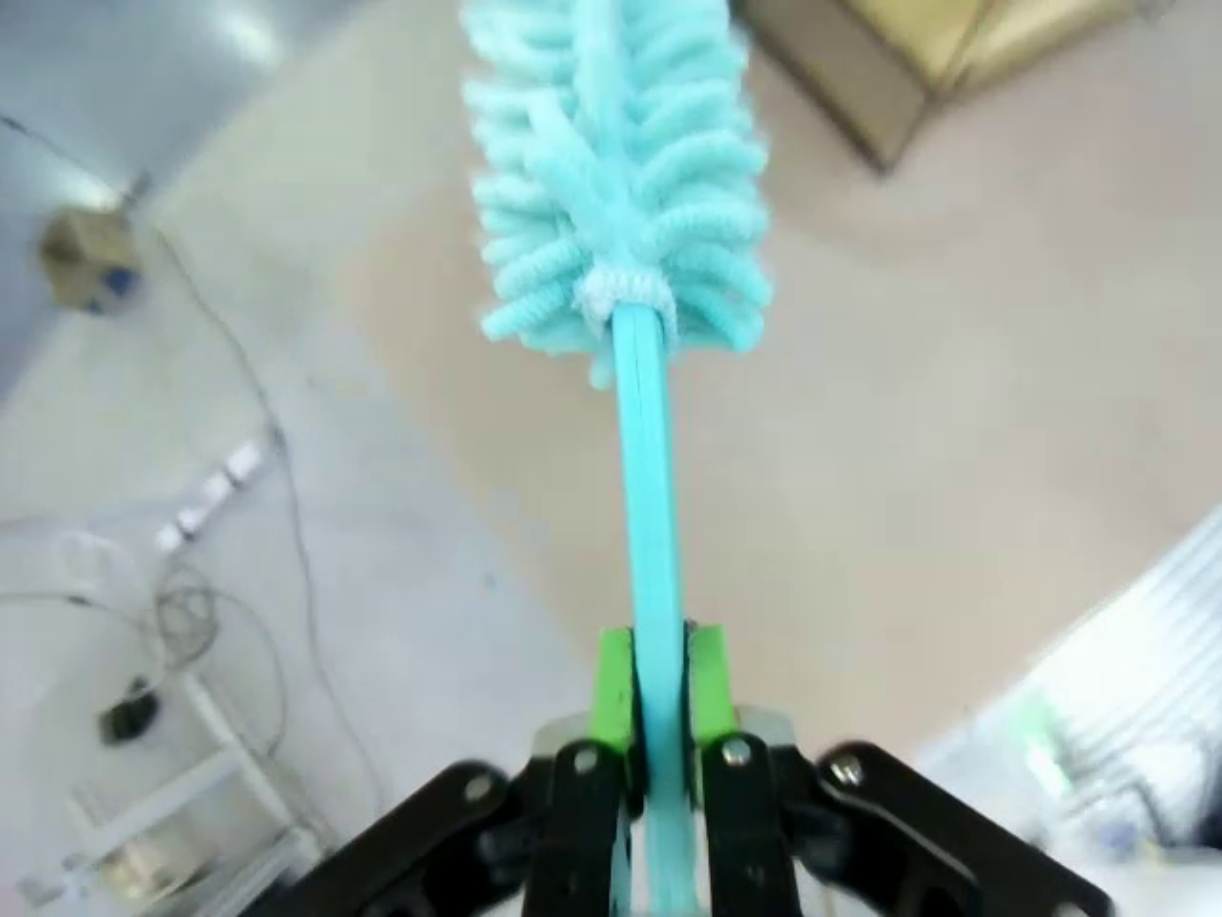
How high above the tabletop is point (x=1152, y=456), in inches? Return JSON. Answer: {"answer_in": 0}
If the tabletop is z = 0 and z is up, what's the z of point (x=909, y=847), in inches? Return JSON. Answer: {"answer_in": 16}
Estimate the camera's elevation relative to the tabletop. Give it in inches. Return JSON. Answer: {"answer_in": 20}
